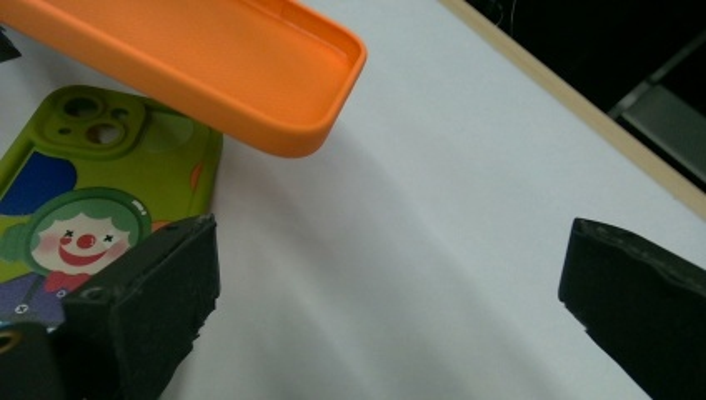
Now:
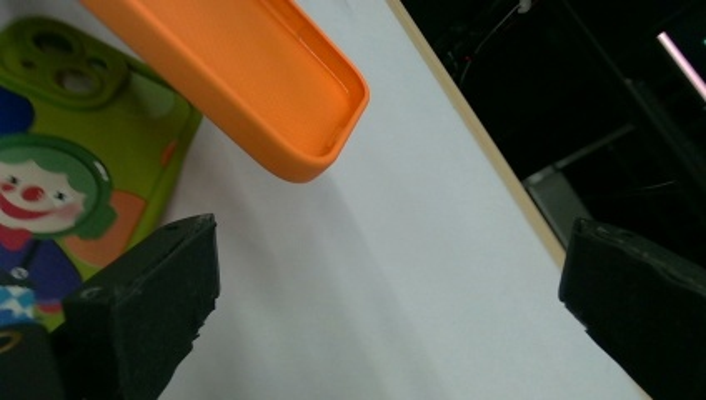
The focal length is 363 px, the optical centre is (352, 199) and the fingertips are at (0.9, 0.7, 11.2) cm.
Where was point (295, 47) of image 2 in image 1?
[281, 30]
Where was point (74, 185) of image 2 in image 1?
[118, 226]
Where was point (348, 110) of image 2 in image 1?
[347, 73]
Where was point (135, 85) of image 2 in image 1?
[160, 123]
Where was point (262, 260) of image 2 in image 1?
[315, 251]
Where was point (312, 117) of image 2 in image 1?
[304, 90]
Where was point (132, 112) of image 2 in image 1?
[157, 147]
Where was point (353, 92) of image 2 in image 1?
[351, 54]
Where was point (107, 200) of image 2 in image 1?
[149, 232]
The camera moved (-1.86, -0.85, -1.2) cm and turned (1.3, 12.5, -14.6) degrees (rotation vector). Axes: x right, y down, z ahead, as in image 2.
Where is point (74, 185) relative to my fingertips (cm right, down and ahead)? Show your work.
Match in image 1: (118, 226)
Lens distortion: small
Without the rotation = (118, 226) rotated by (-1.3, -12.5, 14.6) degrees = (-14, 157)
Shift in x = -14 - 74 = -88 px
Pixels from centre = -14 - 352 = -366 px
Depth = (focal length * move right - pixels from centre * move ahead) / shift = (363 * (-1.86) - (-366) * (-1.2)) / (-88) = (-675.18 - 439.2) / (-88) = -1114.38 / (-88) = 12.7 cm
Right of the camera ≈ -9.9 cm
Down from the camera ≈ -0.5 cm
From the fingertips = (right, down, depth) - fingertips = (-9.9, -0.5, 12.7) - (0.9, 0.7, 11.2) = (-10.8, -1.2, 1.5) cm
Is that point where the fingertips would close? no
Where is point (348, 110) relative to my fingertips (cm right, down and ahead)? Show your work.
Match in image 1: (347, 73)
Lens distortion: small
Without the rotation = (347, 73) rotated by (-1.3, -12.5, 14.6) degrees = (299, 73)
Shift in x = 299 - 348 = -49 px
Pixels from centre = 299 - 352 = -53 px
Depth = (focal length * move right - pixels from centre * move ahead) / shift = (363 * (-1.86) - (-53) * (-1.2)) / (-49) = (-675.18 - 63.6) / (-49) = -738.78 / (-49) = 15.1 cm
Right of the camera = (x - centre x) * depth / focal length = (348 - 352) * 15.1 / 363 = -0.2 cm
Down from the camera = (y - centre y) * depth / focal length = (110 - 199) * 15.1 / 363 = -3.7 cm
From the fingertips = (right, down, depth) - fingertips = (-0.2, -3.7, 15.1) - (0.9, 0.7, 11.2) = (-1.1, -4.4, 3.9) cm
Is that point where the fingertips would close? no
